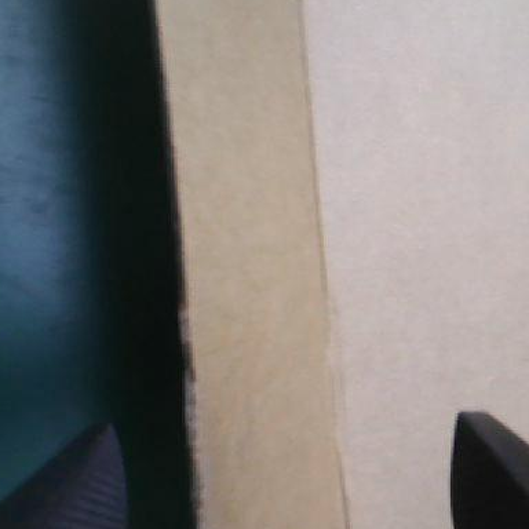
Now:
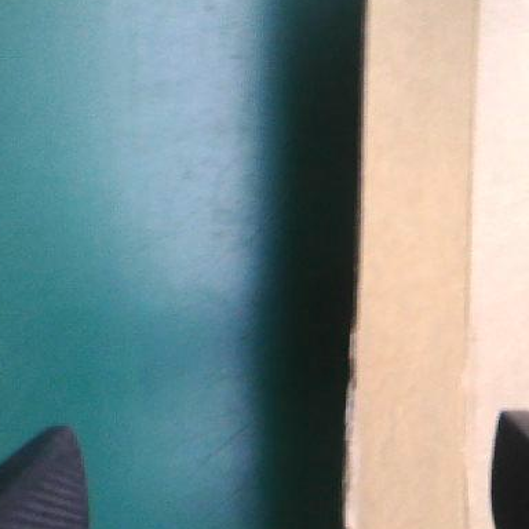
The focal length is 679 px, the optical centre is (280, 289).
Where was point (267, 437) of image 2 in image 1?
hidden
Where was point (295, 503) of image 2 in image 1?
[146, 522]
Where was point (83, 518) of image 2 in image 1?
on the gripper
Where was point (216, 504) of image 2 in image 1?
out of view
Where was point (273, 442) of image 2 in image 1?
hidden
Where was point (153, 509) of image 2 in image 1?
out of view
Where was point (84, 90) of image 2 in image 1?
out of view
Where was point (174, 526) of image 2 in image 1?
out of view
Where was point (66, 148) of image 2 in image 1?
out of view
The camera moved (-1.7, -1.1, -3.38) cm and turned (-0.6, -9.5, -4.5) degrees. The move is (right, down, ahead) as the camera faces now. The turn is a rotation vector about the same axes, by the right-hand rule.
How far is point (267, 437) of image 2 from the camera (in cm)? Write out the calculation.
Match in image 1: hidden, so can't triangulate
Depth by eye ~ 24.9 cm
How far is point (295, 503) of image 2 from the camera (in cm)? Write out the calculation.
Match in image 1: (146, 522)
Lens distortion: small
Without the rotation = (146, 522) rotated by (0.6, 9.5, 4.5) degrees = (243, 503)
Disparity in x = 243 - 295 = -52 px
Pixels from centre = 243 - 280 = -37 px
Depth = (focal length * move right - pixels from centre * move ahead) / disparity = (679 * (-1.7) - (-37) * (-3.38)) / (-52) = (-1154.3 - 125.06) / (-52) = -1279.36 / (-52) = 24.6 cm
